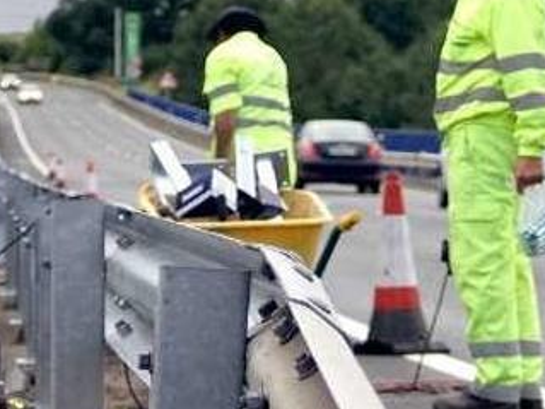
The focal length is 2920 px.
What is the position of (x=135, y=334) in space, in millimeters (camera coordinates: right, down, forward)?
(-376, 357, 8012)

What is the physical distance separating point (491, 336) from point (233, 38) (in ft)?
17.3

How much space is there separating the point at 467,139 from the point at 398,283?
11.3 feet

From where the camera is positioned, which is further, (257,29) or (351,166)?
(351,166)

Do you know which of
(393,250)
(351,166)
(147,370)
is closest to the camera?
(147,370)

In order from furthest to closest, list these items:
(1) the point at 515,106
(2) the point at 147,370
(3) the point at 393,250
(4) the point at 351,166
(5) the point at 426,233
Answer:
(4) the point at 351,166
(5) the point at 426,233
(3) the point at 393,250
(1) the point at 515,106
(2) the point at 147,370

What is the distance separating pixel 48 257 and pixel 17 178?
355 inches

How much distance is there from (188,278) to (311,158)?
4886 cm

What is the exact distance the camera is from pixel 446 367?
14.0m

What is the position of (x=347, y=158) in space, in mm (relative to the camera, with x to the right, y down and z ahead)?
(1387, -851, 53946)

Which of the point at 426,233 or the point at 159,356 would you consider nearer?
the point at 159,356

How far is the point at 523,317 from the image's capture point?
11.3m

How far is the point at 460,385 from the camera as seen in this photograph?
12659 mm

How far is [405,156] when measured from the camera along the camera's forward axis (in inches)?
2561

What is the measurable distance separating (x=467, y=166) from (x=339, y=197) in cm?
3882

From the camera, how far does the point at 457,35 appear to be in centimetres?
1140

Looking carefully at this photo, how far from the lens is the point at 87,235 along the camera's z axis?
29.4ft

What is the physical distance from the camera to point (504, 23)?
11.2 meters

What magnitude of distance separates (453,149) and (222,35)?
16.8 feet

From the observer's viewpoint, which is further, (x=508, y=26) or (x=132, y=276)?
(x=508, y=26)

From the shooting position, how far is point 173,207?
41.5 feet

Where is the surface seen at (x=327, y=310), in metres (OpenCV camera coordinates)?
(0.08, 0.16, 4.52)

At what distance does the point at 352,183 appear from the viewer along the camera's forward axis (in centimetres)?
5478
